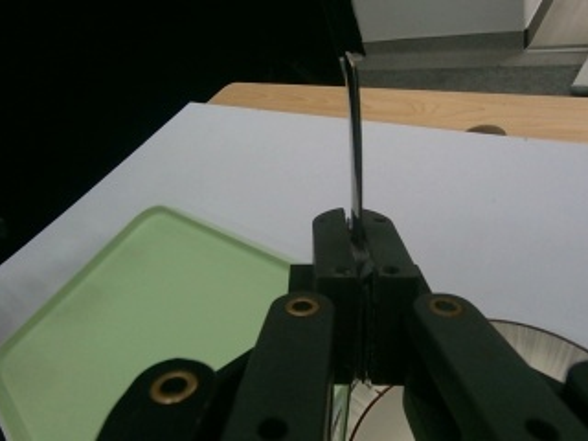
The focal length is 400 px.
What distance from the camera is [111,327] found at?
43.6 cm

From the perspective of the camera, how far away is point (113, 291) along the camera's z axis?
47.6cm

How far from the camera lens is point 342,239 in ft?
0.311

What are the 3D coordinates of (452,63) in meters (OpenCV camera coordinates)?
(0.688, -0.680, 1.684)

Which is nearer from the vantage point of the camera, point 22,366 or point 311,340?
point 311,340

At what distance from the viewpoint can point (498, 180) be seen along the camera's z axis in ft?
1.188

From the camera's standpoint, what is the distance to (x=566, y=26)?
1554mm

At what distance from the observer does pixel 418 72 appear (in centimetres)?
173.7

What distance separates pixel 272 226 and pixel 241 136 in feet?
0.706

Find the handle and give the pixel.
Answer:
(353, 138)

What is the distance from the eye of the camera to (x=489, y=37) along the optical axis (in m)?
1.624

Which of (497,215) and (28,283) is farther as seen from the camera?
(28,283)

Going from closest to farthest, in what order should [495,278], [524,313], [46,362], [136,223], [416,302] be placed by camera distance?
1. [416,302]
2. [524,313]
3. [495,278]
4. [46,362]
5. [136,223]

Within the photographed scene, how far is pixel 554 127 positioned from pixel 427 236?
0.646ft

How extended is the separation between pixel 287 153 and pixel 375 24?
5.522 feet

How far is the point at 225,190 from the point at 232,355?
9.49 inches

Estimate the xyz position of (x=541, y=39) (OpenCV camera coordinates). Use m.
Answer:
(1.009, -0.740, 1.565)

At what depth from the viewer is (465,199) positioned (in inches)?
14.31
